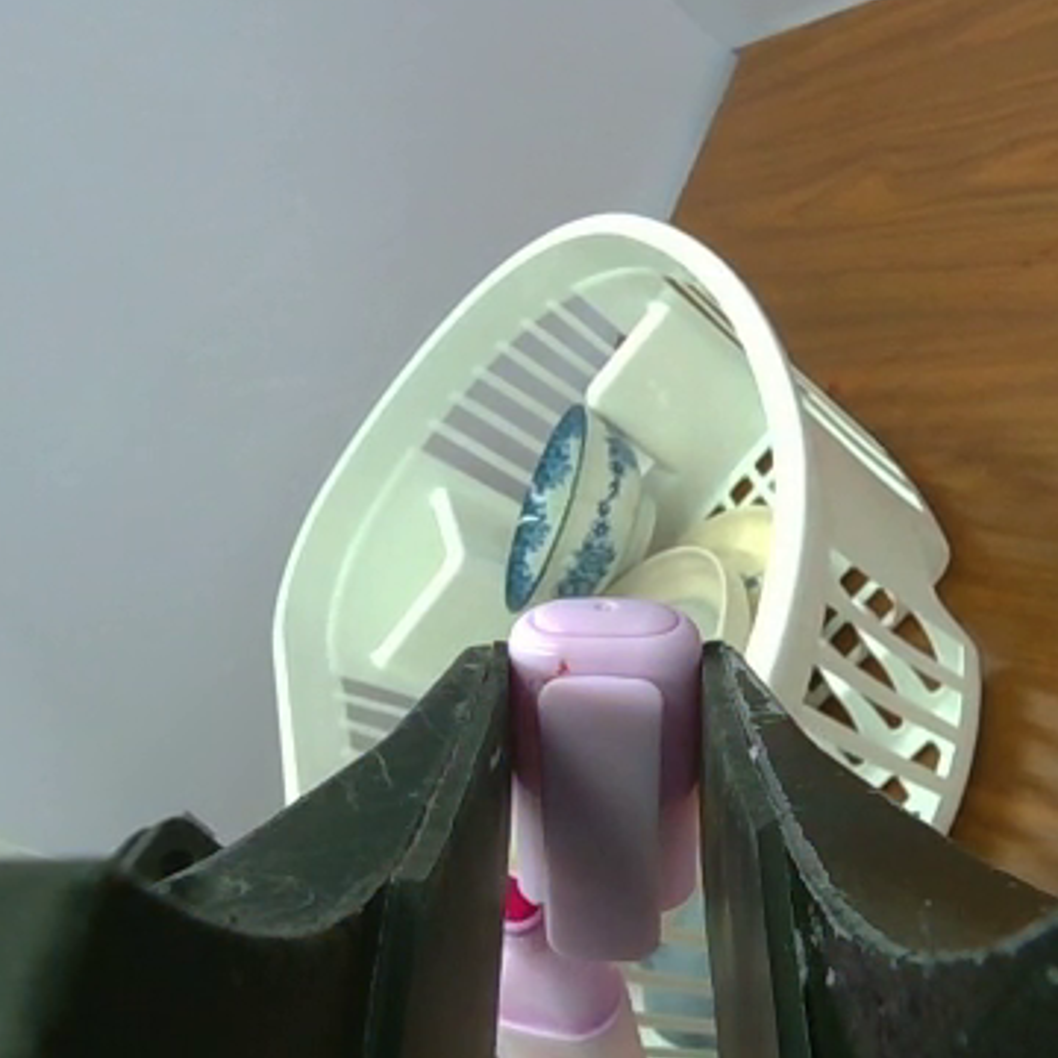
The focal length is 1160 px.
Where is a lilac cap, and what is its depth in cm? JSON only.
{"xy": [603, 686], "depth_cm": 13.2}
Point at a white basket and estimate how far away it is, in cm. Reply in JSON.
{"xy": [615, 312], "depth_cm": 62.2}
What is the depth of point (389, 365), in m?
0.771
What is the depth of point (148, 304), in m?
0.683
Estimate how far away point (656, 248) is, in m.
0.510
